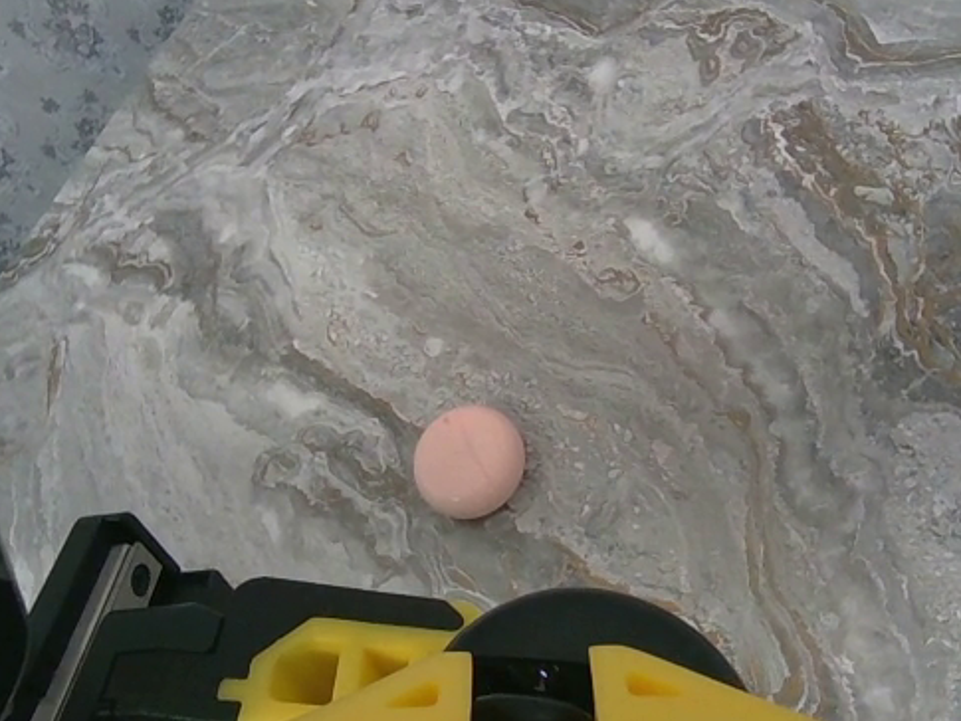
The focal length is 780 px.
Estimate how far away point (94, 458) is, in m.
0.434
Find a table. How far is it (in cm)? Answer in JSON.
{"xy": [779, 218], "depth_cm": 33.9}
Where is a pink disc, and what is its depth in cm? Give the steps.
Position in the image: (470, 462)
Endpoints: (470, 405), (470, 519)
Size in pixels = 519 - 405 = 114 px
True size: about 4.9 cm
Depth = focal length * true size / size in pixels = 780 * 4.9 / 114 = 33.5 cm
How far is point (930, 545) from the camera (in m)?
0.269
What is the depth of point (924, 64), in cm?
34.3
